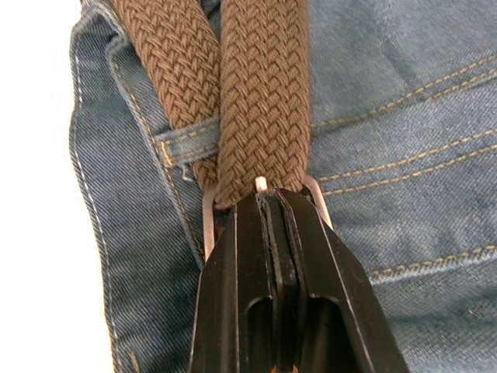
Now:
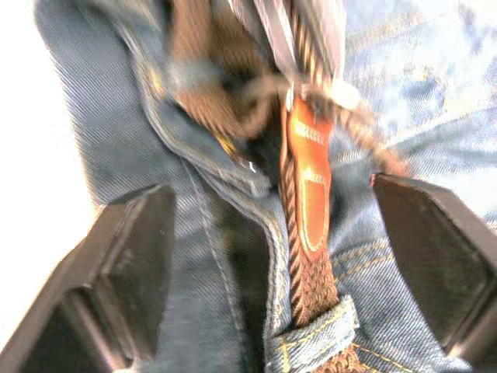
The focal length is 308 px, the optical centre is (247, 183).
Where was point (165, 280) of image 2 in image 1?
on the gripper
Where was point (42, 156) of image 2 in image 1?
[54, 264]
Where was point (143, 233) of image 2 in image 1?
on the gripper
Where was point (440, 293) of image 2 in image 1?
on the gripper
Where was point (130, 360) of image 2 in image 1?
on the gripper
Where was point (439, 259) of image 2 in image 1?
on the gripper
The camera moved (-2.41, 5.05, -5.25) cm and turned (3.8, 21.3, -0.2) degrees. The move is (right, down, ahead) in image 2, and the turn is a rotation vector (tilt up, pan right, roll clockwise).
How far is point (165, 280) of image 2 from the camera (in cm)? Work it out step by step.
Same point in image 1: it moves with the camera, so can't triangulate
Estimated depth ≈ 8.1 cm
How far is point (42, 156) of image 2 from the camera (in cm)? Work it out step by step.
Same point in image 1: (54, 264)
Lens distortion: small
Corrected for the turn = (54, 264) rotated by (-3.8, -21.3, 0.2) degrees = (-178, 325)
Disparity in x = -178 - 42 = -220 px
Pixels from centre = -178 - 247 = -425 px
Depth = (focal length × move right - pixels from centre × move ahead) / disparity = (308 × (-2.41) - (-425) × (-5.25)) / (-220) = (-742.28 - 2231.25) / (-220) = -2973.53 / (-220) = 13.5 cm
